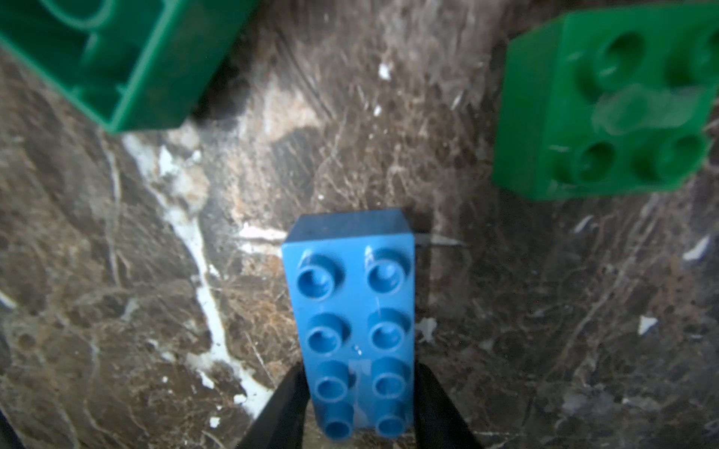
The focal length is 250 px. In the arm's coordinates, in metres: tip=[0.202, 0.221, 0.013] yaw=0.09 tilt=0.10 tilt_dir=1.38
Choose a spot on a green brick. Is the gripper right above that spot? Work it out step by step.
Green brick: at (118, 57)
Spot straight below the gripper: (357, 374)
Offset right in the image ~ -0.049 m
Offset up in the image ~ 0.094 m
Image right, in the arm's axes = (cos(yaw), sin(yaw)) = (cos(0.09), sin(0.09)) = (0.996, 0.090)
Image up, in the arm's axes = (-sin(yaw), cos(yaw)) = (-0.090, 0.996)
Move = offset right * image right + offset up * image up = -0.049 * (0.996, 0.090) + 0.094 * (-0.090, 0.996) = (-0.057, 0.089) m
New position = tip + move = (0.202, 0.221) + (-0.057, 0.089) = (0.145, 0.310) m
Distance to move = sqrt((-0.057)**2 + 0.089**2) = 0.106 m
Lined up (within 0.02 m)? 0.106 >= 0.02, so no
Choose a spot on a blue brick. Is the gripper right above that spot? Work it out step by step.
Blue brick: at (348, 254)
Spot straight below the gripper: (357, 374)
Offset right in the image ~ -0.003 m
Offset up in the image ~ 0.055 m
Image right, in the arm's axes = (cos(yaw), sin(yaw)) = (cos(0.09), sin(0.09)) = (0.996, 0.090)
Image up, in the arm's axes = (-sin(yaw), cos(yaw)) = (-0.090, 0.996)
Move = offset right * image right + offset up * image up = -0.003 * (0.996, 0.090) + 0.055 * (-0.090, 0.996) = (-0.008, 0.055) m
New position = tip + move = (0.202, 0.221) + (-0.008, 0.055) = (0.194, 0.276) m
Distance to move = sqrt((-0.008)**2 + 0.055**2) = 0.056 m
Lined up (within 0.02 m)? 0.056 >= 0.02, so no
